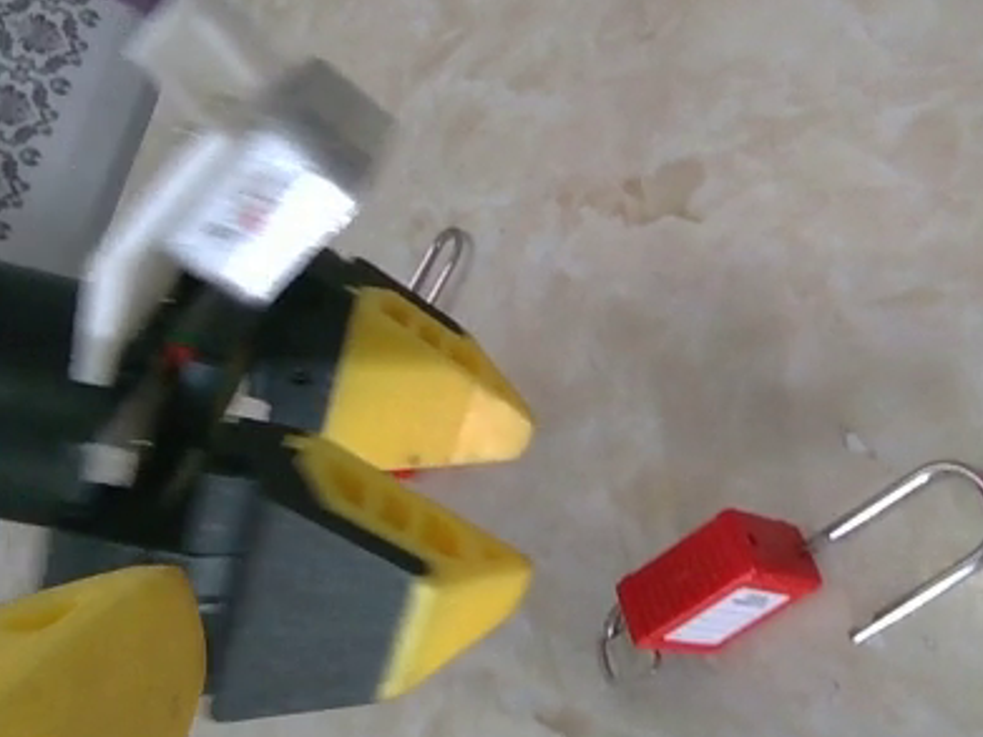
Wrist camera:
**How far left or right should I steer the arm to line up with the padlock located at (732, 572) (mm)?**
24 millimeters right

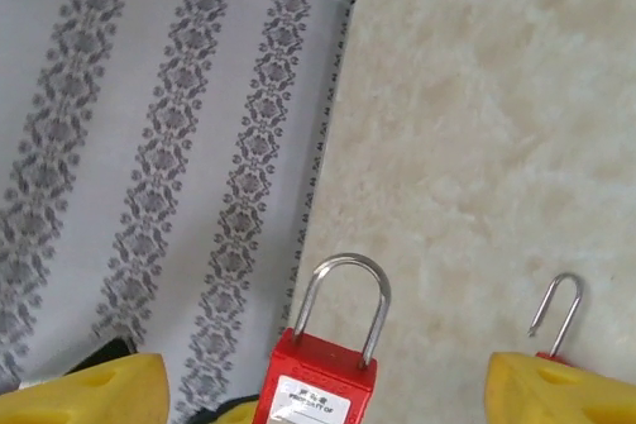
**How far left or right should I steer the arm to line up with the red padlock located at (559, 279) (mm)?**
175 millimeters right

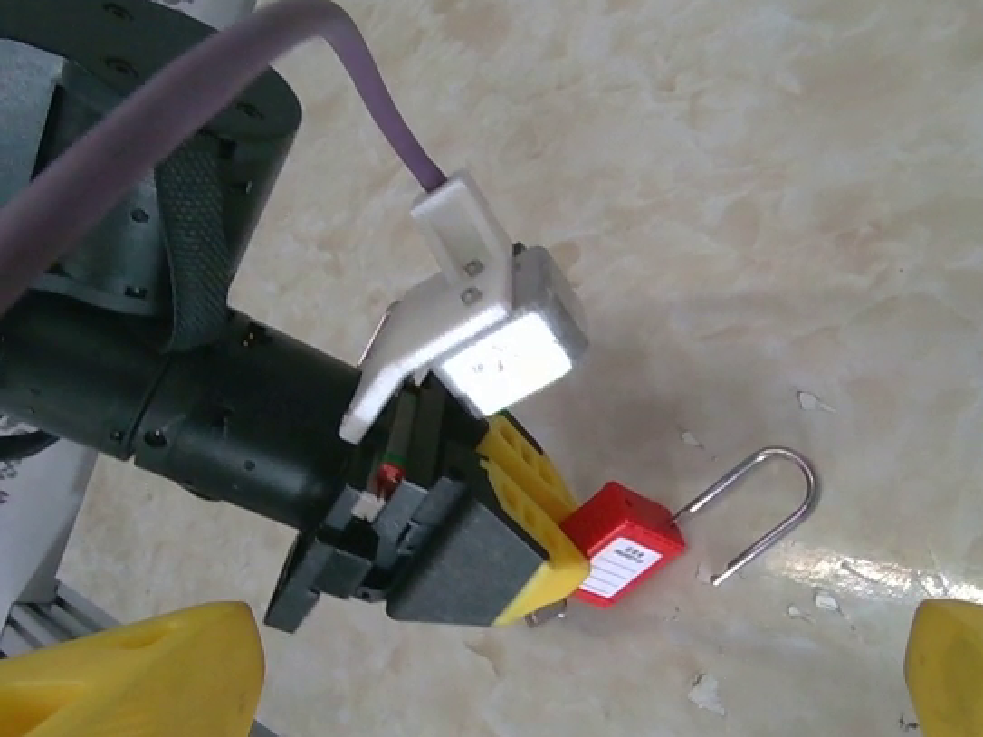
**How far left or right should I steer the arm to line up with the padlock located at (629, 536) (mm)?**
18 millimeters right

